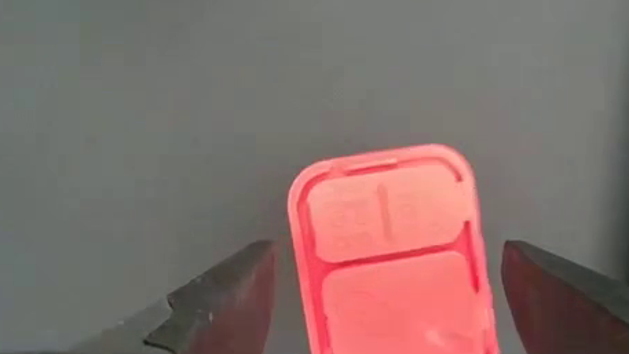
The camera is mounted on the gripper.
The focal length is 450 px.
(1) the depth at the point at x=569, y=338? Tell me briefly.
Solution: 7.5 centimetres from the camera.
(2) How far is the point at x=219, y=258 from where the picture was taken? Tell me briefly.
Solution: Looks like 19.2 centimetres.
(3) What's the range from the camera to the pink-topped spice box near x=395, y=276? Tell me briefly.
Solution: I'd estimate 10.9 centimetres.
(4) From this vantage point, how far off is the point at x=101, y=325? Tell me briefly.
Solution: Its depth is about 19.3 centimetres.
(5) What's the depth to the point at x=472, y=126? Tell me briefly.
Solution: Somewhere near 19.1 centimetres.
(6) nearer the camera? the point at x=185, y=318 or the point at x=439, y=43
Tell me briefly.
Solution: The point at x=185, y=318, by the look of it.
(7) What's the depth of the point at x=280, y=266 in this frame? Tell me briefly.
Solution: It's roughly 19.2 centimetres from the lens.
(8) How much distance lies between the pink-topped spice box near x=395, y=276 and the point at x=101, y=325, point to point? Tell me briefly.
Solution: Just about 14.3 centimetres.
